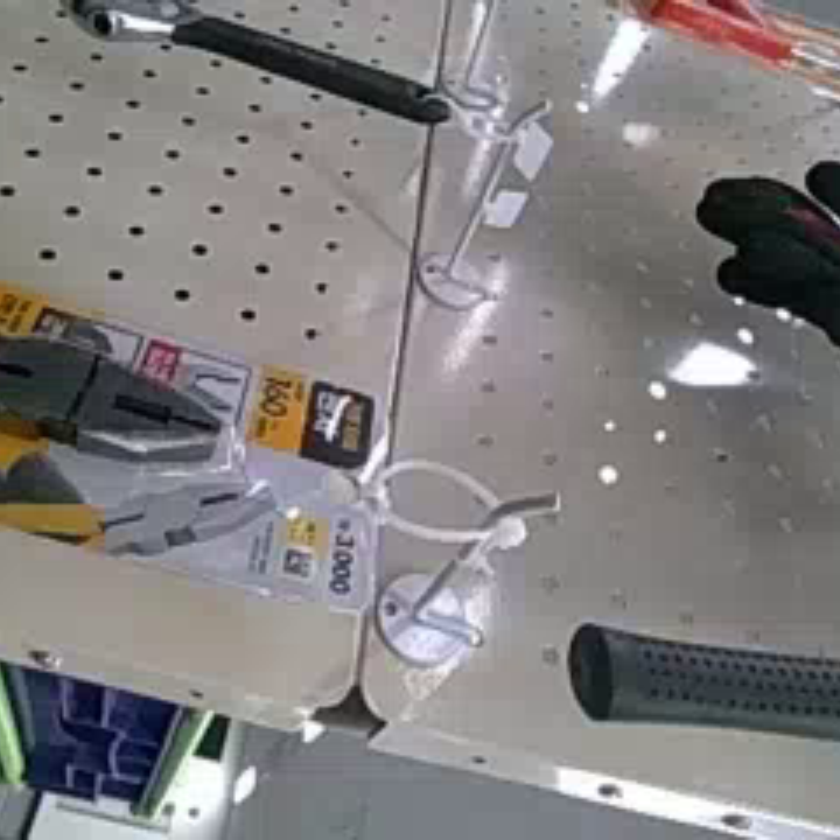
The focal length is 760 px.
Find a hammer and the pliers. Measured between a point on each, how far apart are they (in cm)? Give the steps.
Hammer: pixel (799, 684), depth ≈ 19.9 cm
Pliers: pixel (64, 390), depth ≈ 18.1 cm
Gap across the image ≈ 20.4 cm
Depth gap = 19.9 - 18.1 = 1.8 cm
Total distance = √(gap across the image² + depth gap²) = √(20.4² + 1.8²) = 20.5 cm
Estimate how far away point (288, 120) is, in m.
0.408
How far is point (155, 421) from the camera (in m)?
0.184
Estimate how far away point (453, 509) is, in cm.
29.7
